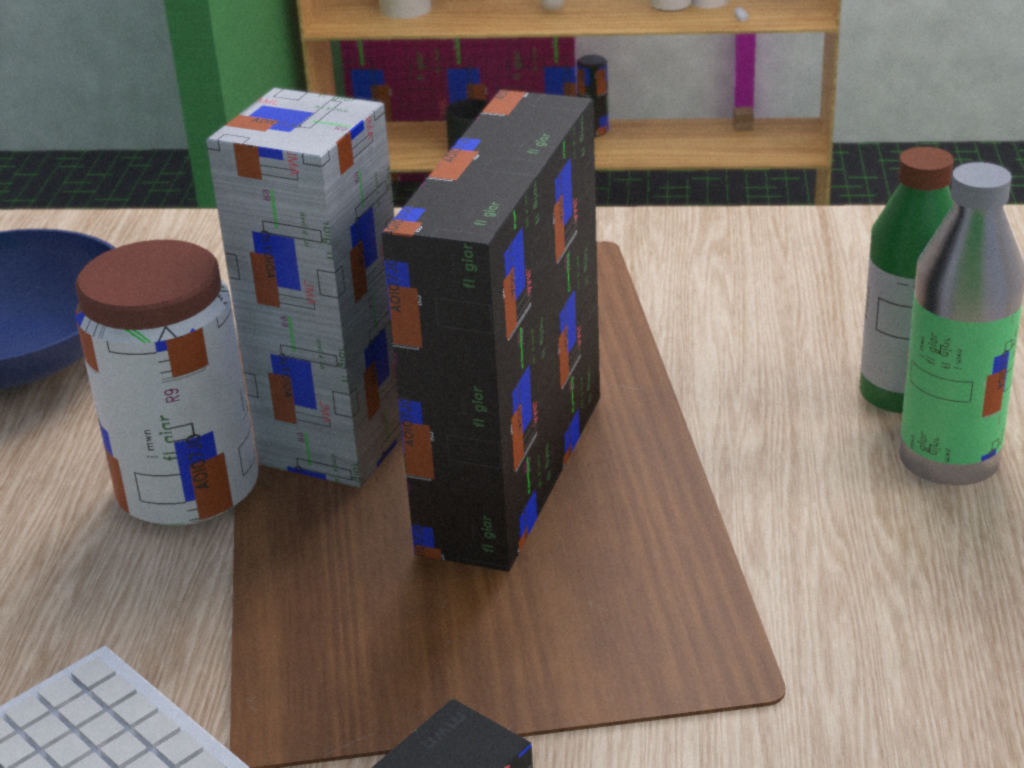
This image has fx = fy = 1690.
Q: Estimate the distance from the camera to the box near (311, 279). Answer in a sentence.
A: From where the picture was taken, the box near (311, 279) is about 921mm away.
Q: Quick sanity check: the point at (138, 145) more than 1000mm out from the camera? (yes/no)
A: Yes.
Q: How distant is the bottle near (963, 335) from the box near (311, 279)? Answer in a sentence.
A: As the crow flies, the box near (311, 279) to the bottle near (963, 335) is 356mm.
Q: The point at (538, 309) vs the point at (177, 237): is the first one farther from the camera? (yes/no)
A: No.
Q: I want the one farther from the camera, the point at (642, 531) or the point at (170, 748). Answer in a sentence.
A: Comparing the point at (642, 531) with the point at (170, 748), the object at greater depth is the point at (642, 531).
